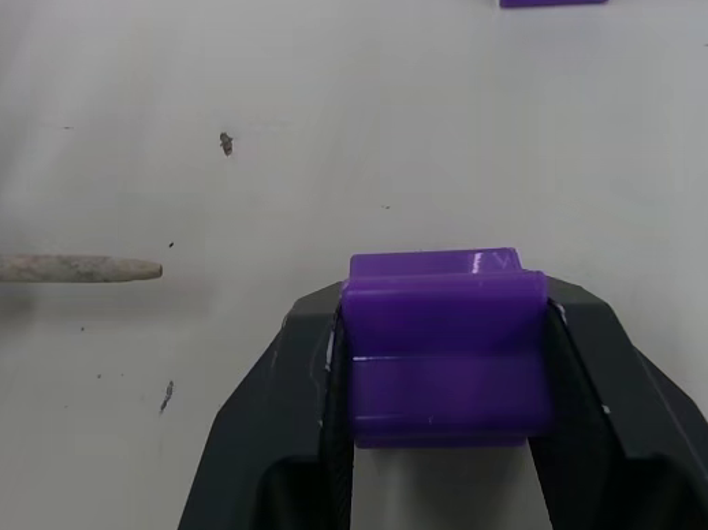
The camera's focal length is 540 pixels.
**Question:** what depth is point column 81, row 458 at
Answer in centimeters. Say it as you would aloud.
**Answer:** Ten centimetres.

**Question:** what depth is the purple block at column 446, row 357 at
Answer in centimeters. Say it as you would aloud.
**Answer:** Eight centimetres.

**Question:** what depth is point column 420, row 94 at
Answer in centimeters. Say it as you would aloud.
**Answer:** Thirteen centimetres.

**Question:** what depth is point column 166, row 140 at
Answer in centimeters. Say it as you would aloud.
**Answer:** Fourteen centimetres.

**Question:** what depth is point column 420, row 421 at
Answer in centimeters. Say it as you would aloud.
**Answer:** Eight centimetres.

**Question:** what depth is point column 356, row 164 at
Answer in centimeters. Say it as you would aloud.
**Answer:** Twelve centimetres.

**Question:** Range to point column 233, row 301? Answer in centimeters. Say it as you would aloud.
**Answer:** Eleven centimetres.

